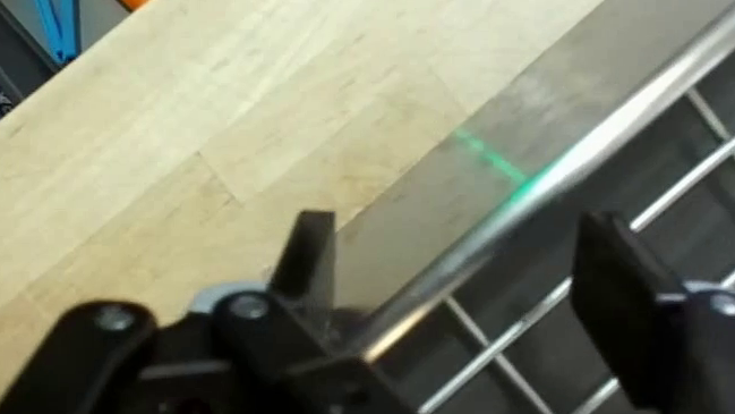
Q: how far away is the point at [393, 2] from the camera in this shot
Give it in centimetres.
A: The depth is 25.9 cm.
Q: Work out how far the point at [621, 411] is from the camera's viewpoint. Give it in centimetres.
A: It's about 24.9 cm away.
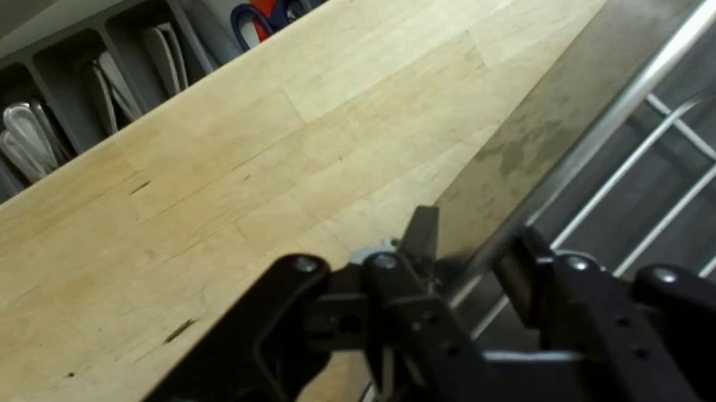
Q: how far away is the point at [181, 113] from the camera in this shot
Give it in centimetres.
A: The depth is 25.5 cm.
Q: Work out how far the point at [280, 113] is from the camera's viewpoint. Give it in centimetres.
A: It's about 25.6 cm away.
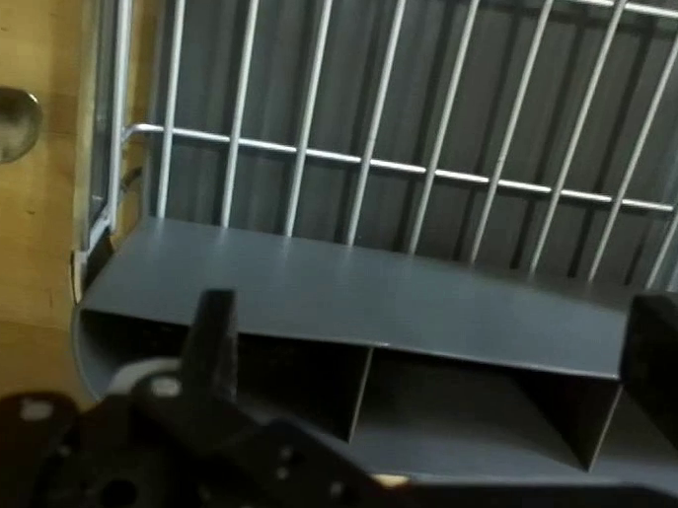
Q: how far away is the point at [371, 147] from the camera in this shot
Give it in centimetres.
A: The depth is 33.9 cm.
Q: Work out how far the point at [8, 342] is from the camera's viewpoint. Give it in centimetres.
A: It's about 41.7 cm away.
